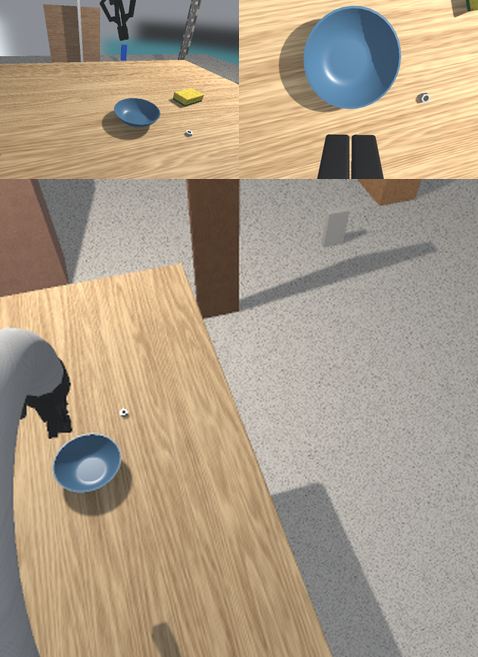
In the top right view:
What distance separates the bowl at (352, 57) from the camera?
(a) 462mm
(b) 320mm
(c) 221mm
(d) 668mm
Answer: b
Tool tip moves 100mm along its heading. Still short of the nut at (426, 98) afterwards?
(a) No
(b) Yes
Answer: b
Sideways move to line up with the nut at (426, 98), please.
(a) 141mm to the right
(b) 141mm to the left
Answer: a
